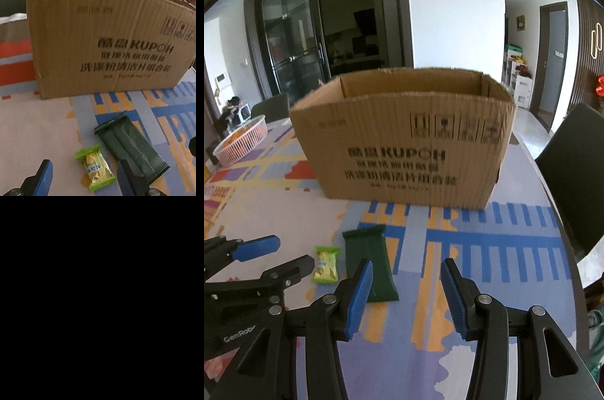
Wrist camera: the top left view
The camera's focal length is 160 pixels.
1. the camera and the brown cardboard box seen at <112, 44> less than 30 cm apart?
Yes.
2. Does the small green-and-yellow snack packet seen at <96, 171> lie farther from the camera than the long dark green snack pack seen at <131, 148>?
No.
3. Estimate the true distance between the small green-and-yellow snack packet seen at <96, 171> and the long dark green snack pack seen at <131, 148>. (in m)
Roughly 0.049 m in a straight line.
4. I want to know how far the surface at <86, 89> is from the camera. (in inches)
8.4 in.
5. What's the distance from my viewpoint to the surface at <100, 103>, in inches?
Estimated at 8.6 in.
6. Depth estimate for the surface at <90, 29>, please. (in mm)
Looks like 142 mm.
